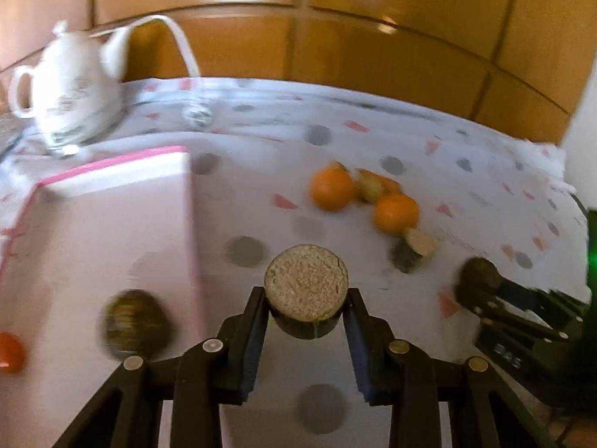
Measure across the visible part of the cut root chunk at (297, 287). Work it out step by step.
Actual span ≈ 3.3 cm
Edge pixels: (265, 275), (342, 304)
Span in the image = √((342 - 265)² + (304 - 275)²) = 82 px
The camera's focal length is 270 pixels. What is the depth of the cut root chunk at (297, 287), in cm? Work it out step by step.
Distance = focal length × actual span / span in the image = 270 × 3.3 / 82 = 10.9 cm
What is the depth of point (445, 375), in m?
0.063
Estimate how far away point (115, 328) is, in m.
0.113
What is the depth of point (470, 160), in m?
0.351
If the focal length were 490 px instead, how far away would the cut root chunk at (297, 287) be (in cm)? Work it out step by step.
Distance = focal length × actual span / span in the image = 490 × 3.3 / 82 = 19.7 cm
